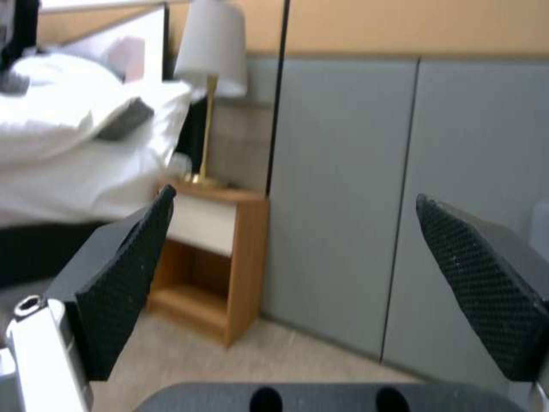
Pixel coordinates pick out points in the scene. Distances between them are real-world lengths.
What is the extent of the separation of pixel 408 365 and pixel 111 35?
192.3 cm

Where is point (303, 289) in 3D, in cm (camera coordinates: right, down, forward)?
(12.1, 27.7, 123.5)

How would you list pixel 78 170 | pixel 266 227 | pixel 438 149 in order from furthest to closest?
pixel 266 227, pixel 438 149, pixel 78 170

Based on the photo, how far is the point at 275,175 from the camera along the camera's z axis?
49.54 inches

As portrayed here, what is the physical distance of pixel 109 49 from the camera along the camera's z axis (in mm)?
1548

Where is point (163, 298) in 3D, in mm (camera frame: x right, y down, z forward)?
(-471, 290, 1159)

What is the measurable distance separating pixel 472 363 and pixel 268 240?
2.814 feet

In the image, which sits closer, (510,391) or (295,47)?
(510,391)

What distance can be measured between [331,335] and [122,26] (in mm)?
1617

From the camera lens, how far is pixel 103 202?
0.93 meters

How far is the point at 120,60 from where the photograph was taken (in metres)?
1.51

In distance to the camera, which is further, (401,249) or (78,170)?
(401,249)

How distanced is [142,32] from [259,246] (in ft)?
3.47

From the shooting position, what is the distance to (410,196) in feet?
3.47

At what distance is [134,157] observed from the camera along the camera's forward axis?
104.4 centimetres

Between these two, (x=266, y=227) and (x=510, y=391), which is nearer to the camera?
(x=510, y=391)

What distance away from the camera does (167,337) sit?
104.0 centimetres

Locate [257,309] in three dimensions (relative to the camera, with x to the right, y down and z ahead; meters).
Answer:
(-0.087, 0.352, 1.272)

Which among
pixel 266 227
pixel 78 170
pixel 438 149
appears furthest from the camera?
pixel 266 227

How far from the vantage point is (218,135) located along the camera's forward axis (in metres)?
1.35

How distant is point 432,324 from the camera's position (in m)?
1.05

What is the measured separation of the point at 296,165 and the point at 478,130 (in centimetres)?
67.5

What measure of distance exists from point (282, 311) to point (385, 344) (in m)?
0.45
